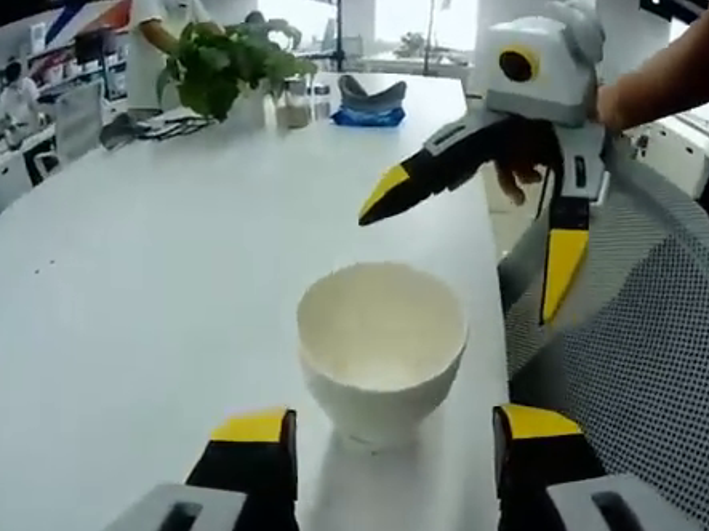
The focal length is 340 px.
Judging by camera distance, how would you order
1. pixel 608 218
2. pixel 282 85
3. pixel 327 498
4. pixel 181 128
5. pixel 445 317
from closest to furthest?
1. pixel 445 317
2. pixel 327 498
3. pixel 608 218
4. pixel 282 85
5. pixel 181 128

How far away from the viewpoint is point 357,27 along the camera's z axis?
4.354 metres

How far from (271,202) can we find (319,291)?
35.0 centimetres

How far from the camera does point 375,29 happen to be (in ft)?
14.297

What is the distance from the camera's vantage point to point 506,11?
373.3 centimetres

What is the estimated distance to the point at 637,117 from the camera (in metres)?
0.204

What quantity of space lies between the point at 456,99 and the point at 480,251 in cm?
99.7

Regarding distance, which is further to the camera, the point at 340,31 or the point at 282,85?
the point at 340,31

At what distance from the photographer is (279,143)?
69.5cm

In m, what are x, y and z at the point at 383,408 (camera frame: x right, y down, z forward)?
(0.010, 0.056, 0.124)

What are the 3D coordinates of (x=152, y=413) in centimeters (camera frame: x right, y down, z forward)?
(-16.2, 11.7, 21.5)

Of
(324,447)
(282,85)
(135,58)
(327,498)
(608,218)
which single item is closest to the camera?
(327,498)

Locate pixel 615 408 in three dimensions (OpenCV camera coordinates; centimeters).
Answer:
(17.7, 10.4, 16.8)

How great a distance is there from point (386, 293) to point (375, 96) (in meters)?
0.701

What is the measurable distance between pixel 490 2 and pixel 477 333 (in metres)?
5.687

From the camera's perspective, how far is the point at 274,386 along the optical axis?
24.3 centimetres

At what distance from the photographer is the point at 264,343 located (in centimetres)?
27.6

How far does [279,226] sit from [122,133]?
2.742 feet

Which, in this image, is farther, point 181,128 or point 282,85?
point 181,128

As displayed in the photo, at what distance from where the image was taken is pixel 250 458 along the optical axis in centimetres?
7.8

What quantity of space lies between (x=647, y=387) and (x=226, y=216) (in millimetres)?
496

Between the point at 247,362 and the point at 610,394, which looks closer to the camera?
the point at 610,394

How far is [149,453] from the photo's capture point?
188mm
